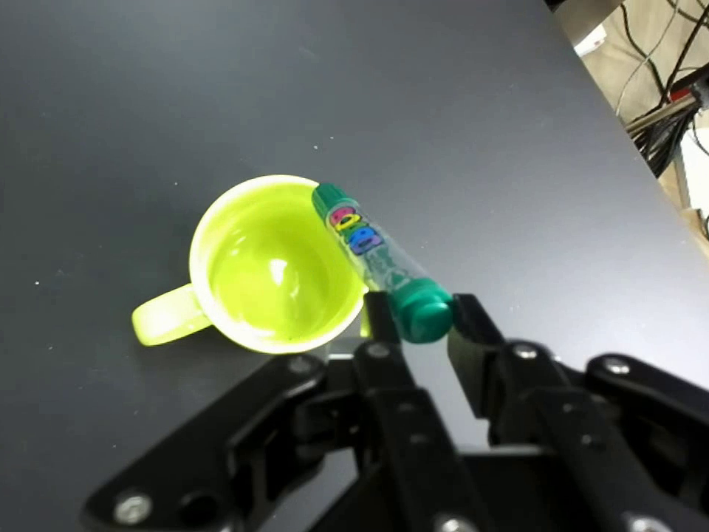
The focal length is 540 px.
* **how much farther the spot at (428, 54) is than the marker at (371, 241) (mm):** 191
* **the spot at (126, 277) camera range (mm):** 328
* **range to the spot at (207, 67) (mm):** 359
* **depth of the spot at (317, 134) (mm):** 368
* **the spot at (7, 120) observed depth (mm):** 328
